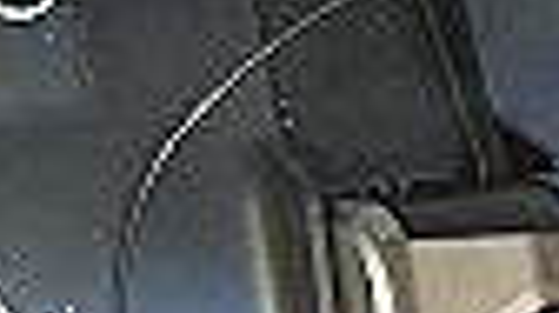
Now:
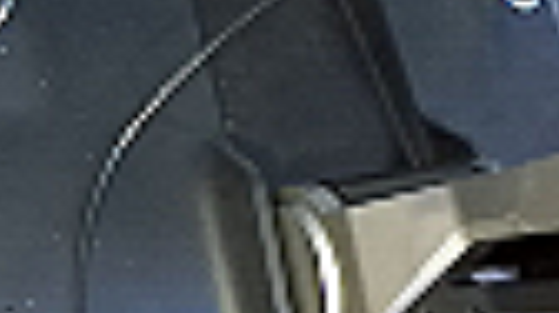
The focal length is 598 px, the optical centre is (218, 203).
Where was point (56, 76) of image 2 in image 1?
[103, 67]
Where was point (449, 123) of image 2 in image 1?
[525, 126]
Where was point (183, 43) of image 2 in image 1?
[239, 33]
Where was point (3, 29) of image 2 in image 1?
[49, 16]
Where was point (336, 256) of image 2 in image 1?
[389, 283]
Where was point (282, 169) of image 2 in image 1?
[336, 172]
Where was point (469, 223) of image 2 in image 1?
[546, 283]
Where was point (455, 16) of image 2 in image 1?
[543, 4]
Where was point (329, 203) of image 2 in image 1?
[389, 228]
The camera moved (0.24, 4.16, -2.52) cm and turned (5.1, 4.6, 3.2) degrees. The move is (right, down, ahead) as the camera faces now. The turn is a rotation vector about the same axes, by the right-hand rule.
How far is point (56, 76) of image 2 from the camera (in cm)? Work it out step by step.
Same point in image 1: (103, 67)
Lens distortion: small
With the camera's turn undone = (103, 67) rotated by (-5.1, -4.6, -3.2) degrees = (49, 128)
Parallax in y = 128 − 76 = 52 px
Pixels from centre = 128 − 203 = -75 px
Depth = (focal length × move down − pixels from centre × move ahead) ÷ parallax = (598 × 4.16 − (-75) × (-2.52)) ÷ 52 = (2487.68 − 189) ÷ 52 = 2298.68 ÷ 52 = 44.2 cm
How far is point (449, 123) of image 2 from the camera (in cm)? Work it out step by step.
Same point in image 1: (525, 126)
Lens distortion: small
With the camera's turn undone = (525, 126) rotated by (-5.1, -4.6, -3.2) degrees = (461, 167)
Parallax in y = 167 − 123 = 44 px
Pixels from centre = 167 − 203 = -36 px
Depth = (focal length × move down − pixels from centre × move ahead) ÷ parallax = (598 × 4.16 − (-36) × (-2.52)) ÷ 44 = (2487.68 − 90.72) ÷ 44 = 2396.96 ÷ 44 = 54.5 cm
